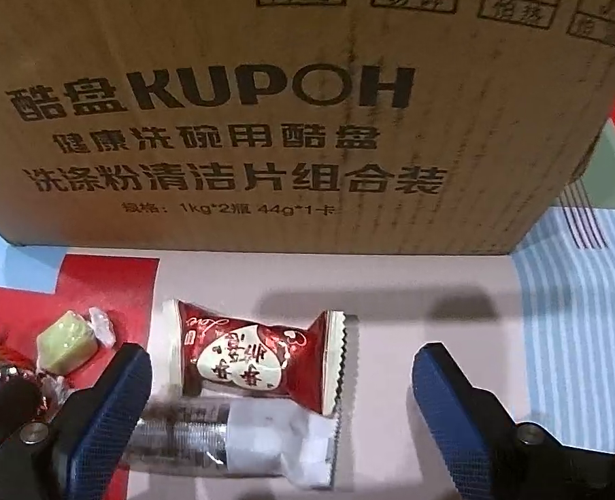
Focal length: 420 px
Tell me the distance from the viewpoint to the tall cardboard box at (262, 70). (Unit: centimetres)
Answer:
Approximately 8.2 centimetres.
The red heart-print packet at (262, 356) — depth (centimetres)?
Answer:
Depth: 12.7 centimetres.
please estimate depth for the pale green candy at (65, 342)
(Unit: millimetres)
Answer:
Estimated at 138 millimetres.
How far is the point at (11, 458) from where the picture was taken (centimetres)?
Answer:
Estimated at 6.1 centimetres.
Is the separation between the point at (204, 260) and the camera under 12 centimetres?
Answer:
Nope
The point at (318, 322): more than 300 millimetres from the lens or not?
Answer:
Nope
